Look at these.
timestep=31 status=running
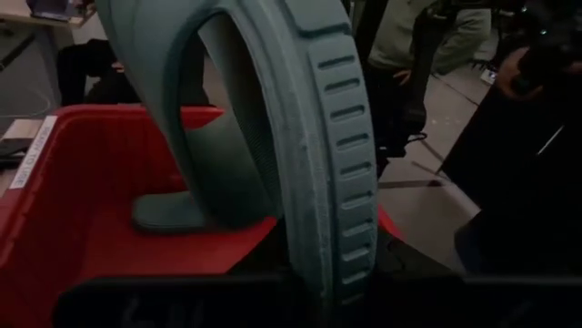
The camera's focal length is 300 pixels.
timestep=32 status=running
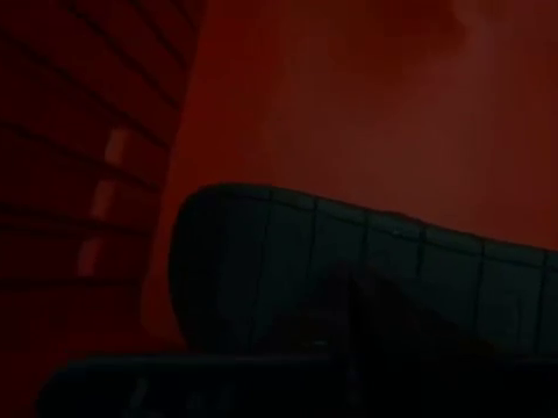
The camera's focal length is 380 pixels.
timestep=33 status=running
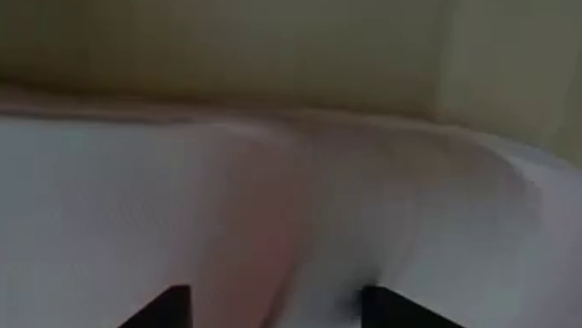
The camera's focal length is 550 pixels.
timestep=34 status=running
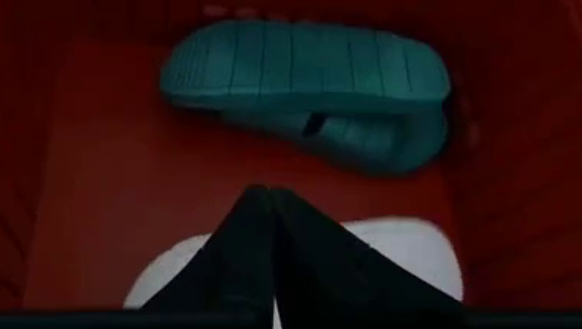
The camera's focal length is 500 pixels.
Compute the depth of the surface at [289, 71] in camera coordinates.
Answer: Somewhere near 42.9 cm.
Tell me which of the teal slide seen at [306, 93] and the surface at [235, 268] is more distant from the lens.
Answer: The teal slide seen at [306, 93] is further away.
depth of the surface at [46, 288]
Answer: It's roughly 37.4 cm from the lens.
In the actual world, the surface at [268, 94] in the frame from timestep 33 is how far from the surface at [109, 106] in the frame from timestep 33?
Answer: approx 4.0 cm
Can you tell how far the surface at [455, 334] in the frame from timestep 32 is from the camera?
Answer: Close to 6.0 cm.
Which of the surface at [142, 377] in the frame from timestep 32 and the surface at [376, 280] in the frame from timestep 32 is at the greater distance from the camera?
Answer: The surface at [376, 280] in the frame from timestep 32 is deeper.
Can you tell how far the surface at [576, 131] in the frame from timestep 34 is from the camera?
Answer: Close to 35.2 cm.
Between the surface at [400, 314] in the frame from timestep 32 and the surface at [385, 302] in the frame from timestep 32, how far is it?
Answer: Estimated: 0.5 cm.
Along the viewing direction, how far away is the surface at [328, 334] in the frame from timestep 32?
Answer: The camera is 6.1 cm from the surface at [328, 334] in the frame from timestep 32.
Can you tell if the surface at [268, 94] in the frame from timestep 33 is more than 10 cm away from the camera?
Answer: Yep
